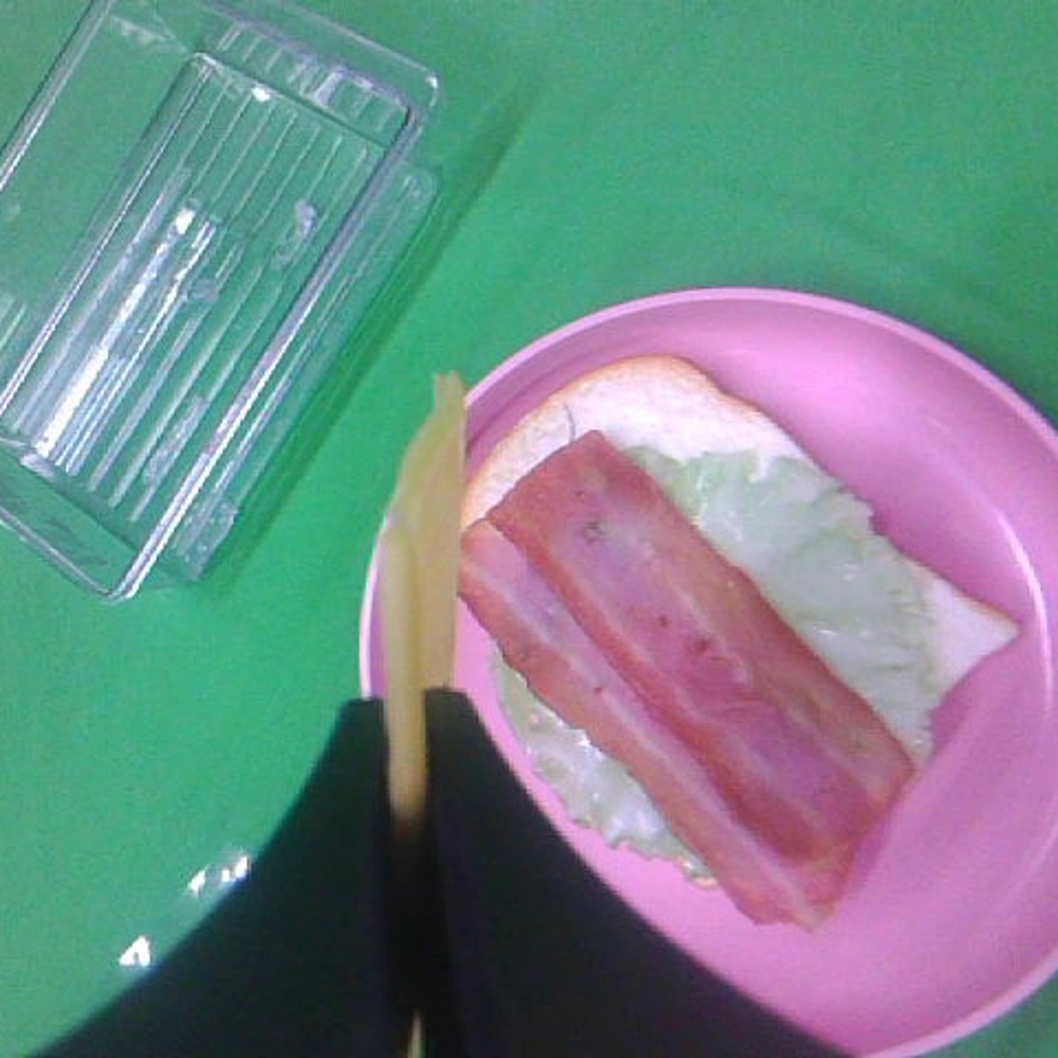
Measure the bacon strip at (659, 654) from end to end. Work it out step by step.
Physical size ~ 13.2 cm
Endpoints: (508, 494), (852, 857)
Apparent size = sqrt((852 - 508)**2 + (857 - 494)**2) = 500 px
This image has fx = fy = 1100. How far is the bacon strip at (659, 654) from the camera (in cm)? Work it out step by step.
Depth = focal length * physical size / apparent size = 1100 * 13.2 / 500 = 29.0 cm
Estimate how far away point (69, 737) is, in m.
0.399
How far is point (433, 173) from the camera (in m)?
0.388
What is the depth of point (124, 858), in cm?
38.5
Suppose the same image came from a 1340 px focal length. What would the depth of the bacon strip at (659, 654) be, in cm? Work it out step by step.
Depth = focal length * physical size / apparent size = 1340 * 13.2 / 500 = 35.4 cm
